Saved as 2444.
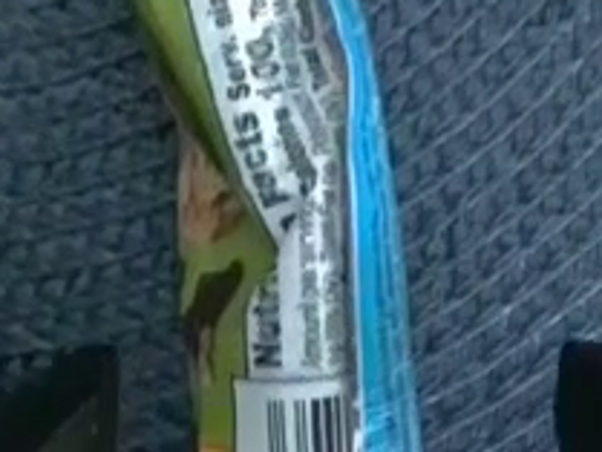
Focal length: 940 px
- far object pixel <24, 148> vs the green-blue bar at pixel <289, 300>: pixel <24, 148>
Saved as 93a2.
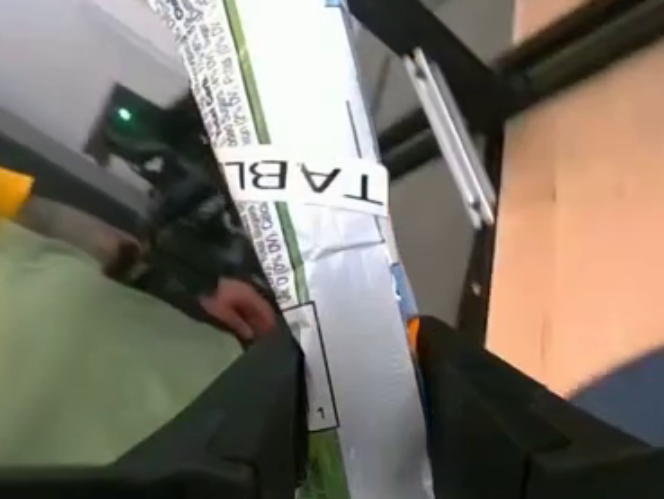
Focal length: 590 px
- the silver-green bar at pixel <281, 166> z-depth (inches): 3.6
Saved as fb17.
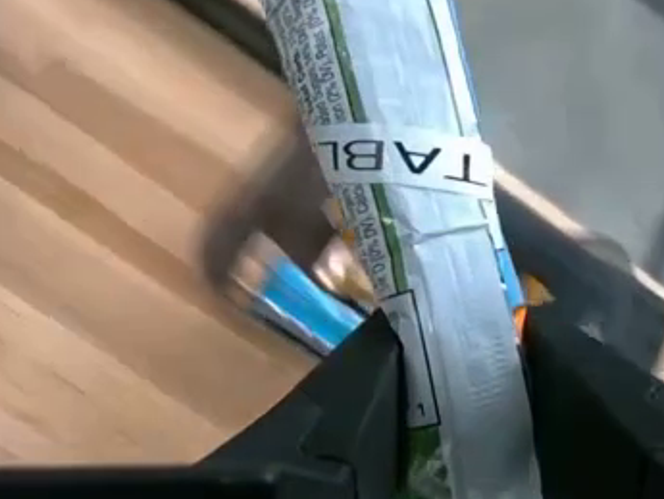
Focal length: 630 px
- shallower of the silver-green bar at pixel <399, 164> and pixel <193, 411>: silver-green bar at pixel <399, 164>
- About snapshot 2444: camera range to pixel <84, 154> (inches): 4.6
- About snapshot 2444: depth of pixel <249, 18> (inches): 3.7
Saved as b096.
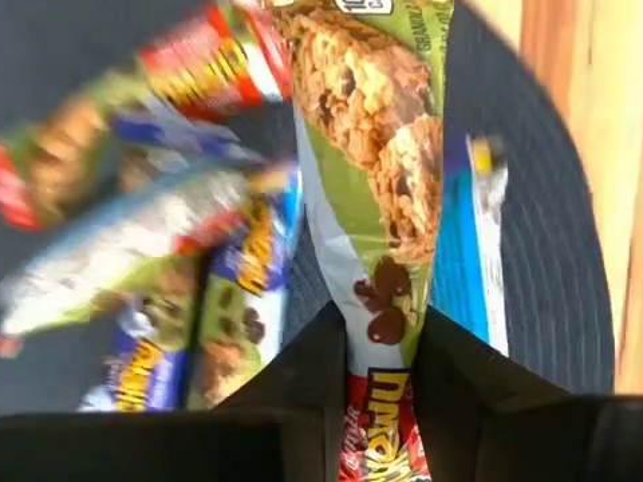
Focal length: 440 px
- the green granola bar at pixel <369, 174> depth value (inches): 2.9
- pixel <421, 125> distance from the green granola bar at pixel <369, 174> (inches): 0.5
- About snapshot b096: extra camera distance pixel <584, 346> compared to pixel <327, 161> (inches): 3.1
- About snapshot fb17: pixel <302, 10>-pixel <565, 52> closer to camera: pixel <302, 10>
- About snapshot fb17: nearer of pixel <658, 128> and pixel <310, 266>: pixel <310, 266>
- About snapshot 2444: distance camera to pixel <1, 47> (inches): 4.5
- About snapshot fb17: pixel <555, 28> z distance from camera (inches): 58.6
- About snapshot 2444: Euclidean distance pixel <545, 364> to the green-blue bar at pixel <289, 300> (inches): 1.9
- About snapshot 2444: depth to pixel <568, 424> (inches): 4.0
